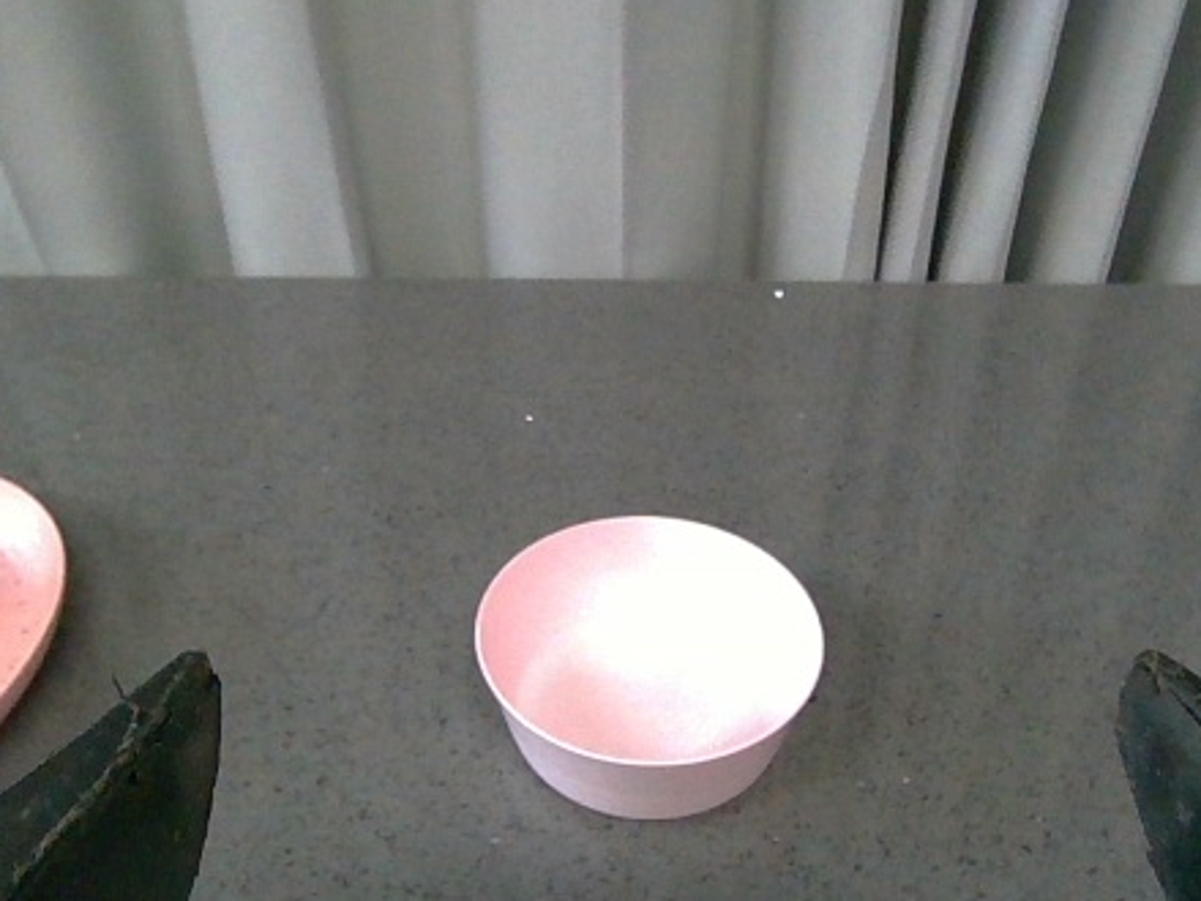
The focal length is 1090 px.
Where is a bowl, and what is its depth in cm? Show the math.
Pixel: (648, 645)
Edge pixels: (499, 572), (779, 743)
Apparent span = √((779 - 499)² + (743 - 572)²) = 328 px
Physical span ≈ 12.0 cm
Depth = focal length · physical span / apparent span = 1090 · 12.0 / 328 = 39.9 cm
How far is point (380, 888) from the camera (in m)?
0.342
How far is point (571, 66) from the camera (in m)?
0.635
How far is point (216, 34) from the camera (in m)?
0.628
